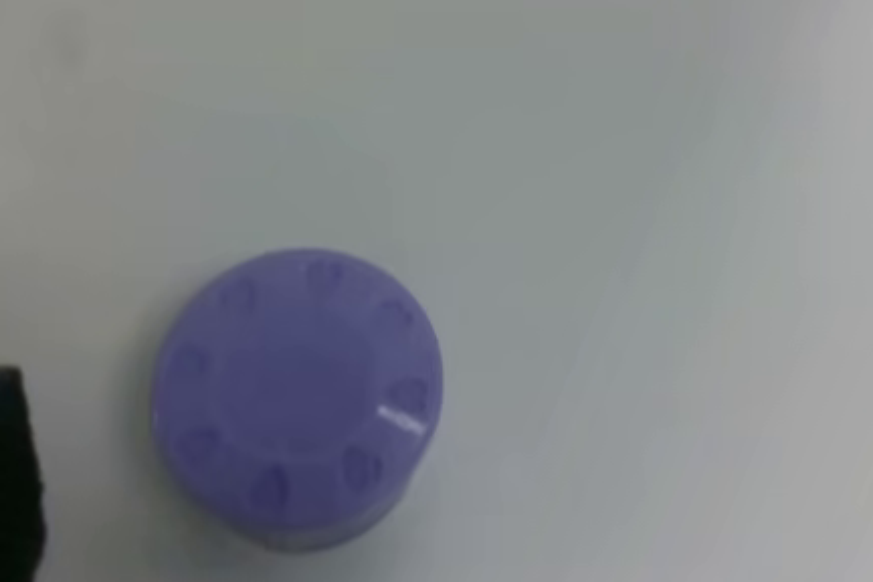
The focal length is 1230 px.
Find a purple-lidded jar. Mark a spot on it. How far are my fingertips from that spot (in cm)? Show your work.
Where the fingertips would meet: pixel (553, 453), depth ~ 12.0 cm
Purple-lidded jar: pixel (298, 399), depth ~ 32.4 cm
Ahead = object depth - fingertip depth = 32.4 - 12.0 = 20.4 cm
Right of the fingertips ~ -6.3 cm
Down from the fingertips ~ 3.6 cm
Total distance = sqrt(ahead**2 + right**2 + down**2) = sqrt(20.4**2 + (-6.3)**2 + 3.6**2) = 21.7 cm
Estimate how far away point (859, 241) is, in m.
0.429
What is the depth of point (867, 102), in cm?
46.0
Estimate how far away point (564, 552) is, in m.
0.364
